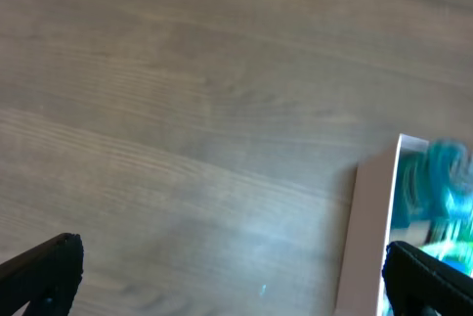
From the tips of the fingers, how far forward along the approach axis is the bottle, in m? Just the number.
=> 0.167
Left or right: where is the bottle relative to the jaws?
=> right
